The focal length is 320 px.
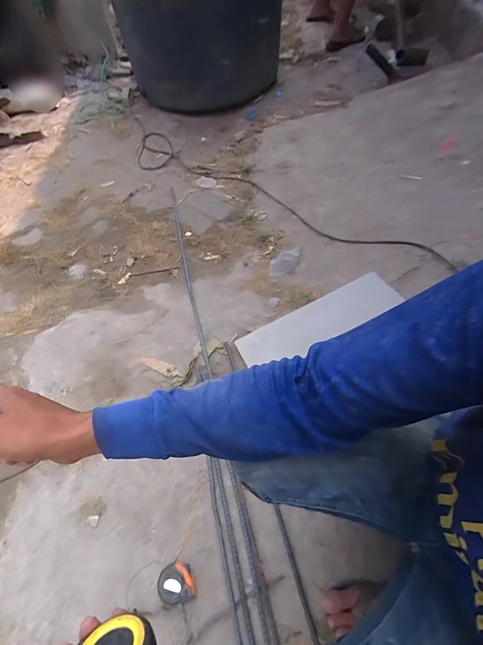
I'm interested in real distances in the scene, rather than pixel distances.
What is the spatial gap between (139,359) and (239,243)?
526mm

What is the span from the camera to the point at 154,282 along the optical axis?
1.048m

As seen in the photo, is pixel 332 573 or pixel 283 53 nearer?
pixel 332 573

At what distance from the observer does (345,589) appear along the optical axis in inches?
23.53

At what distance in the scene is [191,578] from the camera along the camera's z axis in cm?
63.7

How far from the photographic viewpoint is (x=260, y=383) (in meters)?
0.340

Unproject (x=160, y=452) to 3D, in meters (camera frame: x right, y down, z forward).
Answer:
(-0.086, 0.138, 0.335)

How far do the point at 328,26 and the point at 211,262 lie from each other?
130.6 cm

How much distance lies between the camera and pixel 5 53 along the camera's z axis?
4.651 feet

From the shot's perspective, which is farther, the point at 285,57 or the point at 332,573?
the point at 285,57

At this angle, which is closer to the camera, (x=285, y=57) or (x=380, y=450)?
(x=380, y=450)

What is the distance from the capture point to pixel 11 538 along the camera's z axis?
684mm

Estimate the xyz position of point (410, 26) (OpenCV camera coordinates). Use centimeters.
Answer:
(68.7, -120.4, 128.5)

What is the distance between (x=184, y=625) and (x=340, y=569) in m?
0.321

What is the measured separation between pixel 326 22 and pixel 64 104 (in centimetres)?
130.4

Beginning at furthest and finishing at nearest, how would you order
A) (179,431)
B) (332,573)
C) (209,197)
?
1. (209,197)
2. (332,573)
3. (179,431)

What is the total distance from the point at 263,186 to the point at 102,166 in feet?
2.233

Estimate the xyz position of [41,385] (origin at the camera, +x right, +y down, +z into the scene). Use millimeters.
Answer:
(-540, 168, 852)

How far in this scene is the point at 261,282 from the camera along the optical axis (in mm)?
1019

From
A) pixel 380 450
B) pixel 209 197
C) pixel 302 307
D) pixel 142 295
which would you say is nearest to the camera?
pixel 380 450

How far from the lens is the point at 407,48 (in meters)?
1.261

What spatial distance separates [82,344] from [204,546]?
1.999 ft

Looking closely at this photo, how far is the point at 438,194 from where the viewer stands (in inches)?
38.24
